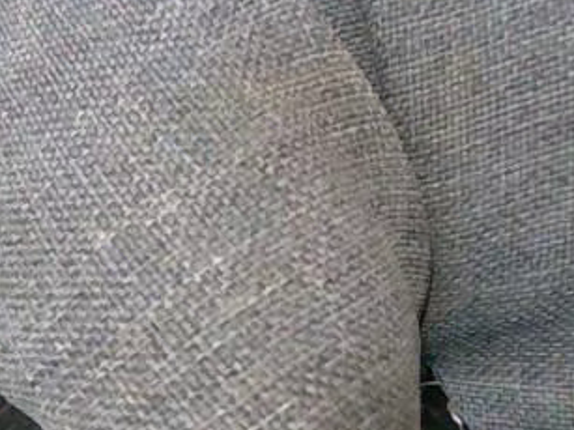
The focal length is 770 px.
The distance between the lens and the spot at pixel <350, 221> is 6.7 centimeters.
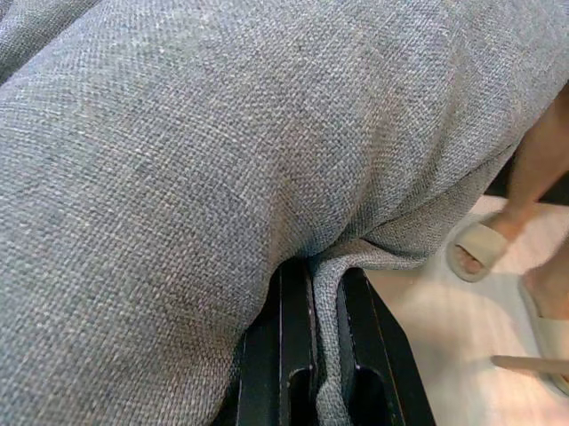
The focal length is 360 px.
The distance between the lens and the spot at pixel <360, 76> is 6.7 centimeters.
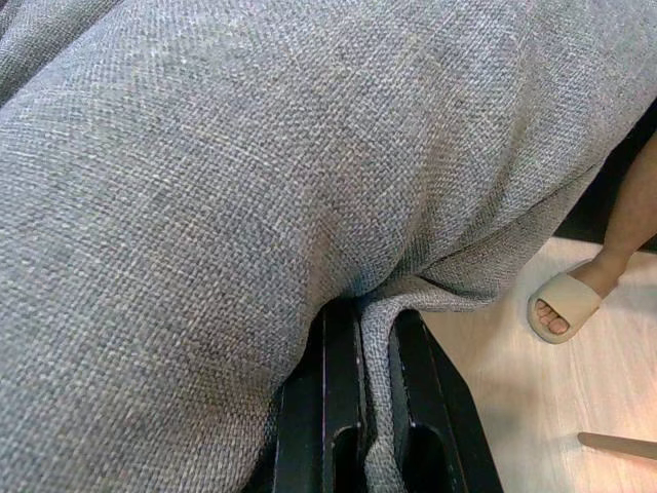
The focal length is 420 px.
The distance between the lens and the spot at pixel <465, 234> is 9.1 centimeters.
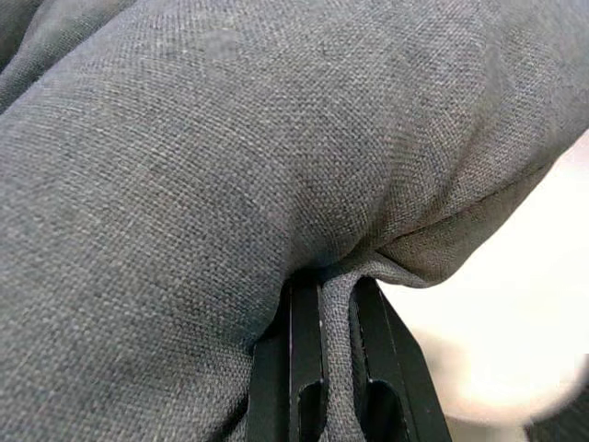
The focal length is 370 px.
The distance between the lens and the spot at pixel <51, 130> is 6.1 centimeters.
